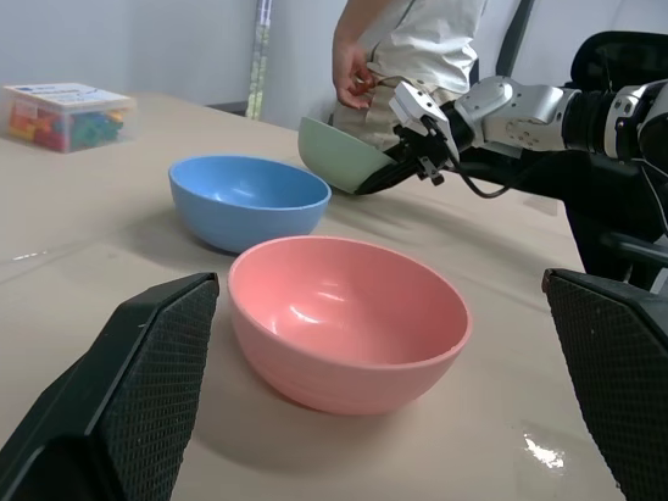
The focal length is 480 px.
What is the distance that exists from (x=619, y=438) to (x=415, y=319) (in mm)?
220

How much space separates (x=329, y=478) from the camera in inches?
8.37

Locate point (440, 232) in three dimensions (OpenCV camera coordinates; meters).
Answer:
(0.116, -0.020, 0.519)

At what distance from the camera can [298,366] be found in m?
0.207

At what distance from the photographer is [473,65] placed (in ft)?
3.381

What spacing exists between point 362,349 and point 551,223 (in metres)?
0.434

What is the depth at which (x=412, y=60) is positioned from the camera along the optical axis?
3.030ft

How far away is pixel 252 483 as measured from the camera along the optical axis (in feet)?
0.668

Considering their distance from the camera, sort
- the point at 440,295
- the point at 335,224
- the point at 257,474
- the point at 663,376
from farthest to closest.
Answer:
the point at 335,224 → the point at 440,295 → the point at 257,474 → the point at 663,376

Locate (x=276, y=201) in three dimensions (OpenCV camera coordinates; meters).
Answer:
(-0.053, -0.046, 0.454)

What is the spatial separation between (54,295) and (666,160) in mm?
476

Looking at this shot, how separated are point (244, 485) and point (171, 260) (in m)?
0.209

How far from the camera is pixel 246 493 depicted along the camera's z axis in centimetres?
19.9

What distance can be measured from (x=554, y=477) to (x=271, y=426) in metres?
0.140

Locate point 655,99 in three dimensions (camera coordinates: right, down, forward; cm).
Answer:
(27.7, -13.1, 40.5)

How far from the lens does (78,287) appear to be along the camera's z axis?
0.320 meters

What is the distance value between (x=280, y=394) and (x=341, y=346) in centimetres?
5.5

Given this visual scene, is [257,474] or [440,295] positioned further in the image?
[440,295]

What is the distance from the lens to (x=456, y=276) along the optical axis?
0.426m

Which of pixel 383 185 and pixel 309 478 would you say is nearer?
pixel 309 478

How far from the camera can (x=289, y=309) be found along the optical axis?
0.313 metres

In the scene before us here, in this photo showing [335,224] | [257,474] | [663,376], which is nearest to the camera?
[663,376]
